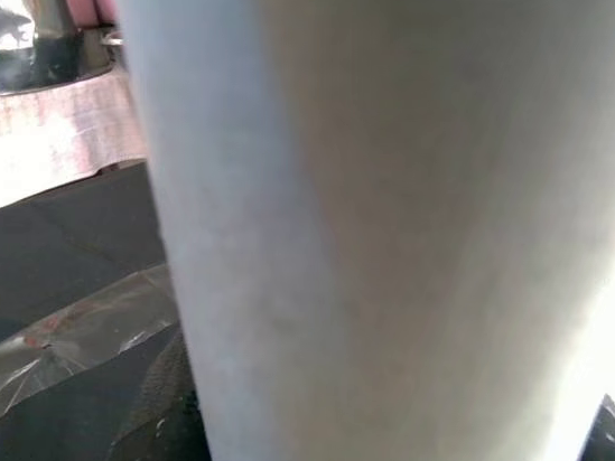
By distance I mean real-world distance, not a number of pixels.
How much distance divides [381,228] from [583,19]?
2.1cm

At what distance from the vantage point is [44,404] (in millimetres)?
211

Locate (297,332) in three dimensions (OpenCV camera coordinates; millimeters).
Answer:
(-1, 9, 41)

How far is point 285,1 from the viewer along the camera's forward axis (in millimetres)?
34

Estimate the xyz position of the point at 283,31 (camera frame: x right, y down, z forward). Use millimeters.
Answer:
(-2, -15, 34)

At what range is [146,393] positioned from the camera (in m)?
0.07

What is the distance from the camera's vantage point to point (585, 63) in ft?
0.11

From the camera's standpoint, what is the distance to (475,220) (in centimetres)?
3.6

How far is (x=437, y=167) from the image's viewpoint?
3.4 cm

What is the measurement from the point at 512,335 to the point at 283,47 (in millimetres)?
31

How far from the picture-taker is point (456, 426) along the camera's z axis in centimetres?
4.4

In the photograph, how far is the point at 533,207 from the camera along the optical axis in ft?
0.12

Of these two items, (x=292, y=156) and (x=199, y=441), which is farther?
(x=199, y=441)

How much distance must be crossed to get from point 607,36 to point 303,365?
0.118 ft

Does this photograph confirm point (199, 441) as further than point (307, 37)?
Yes

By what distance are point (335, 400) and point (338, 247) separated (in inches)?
0.62

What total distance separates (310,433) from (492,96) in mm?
37

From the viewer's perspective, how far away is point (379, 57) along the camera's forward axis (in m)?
0.03

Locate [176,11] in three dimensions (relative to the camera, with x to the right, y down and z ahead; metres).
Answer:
(-0.011, -0.019, 0.038)

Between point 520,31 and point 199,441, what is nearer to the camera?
point 520,31

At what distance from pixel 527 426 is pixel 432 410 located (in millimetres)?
11
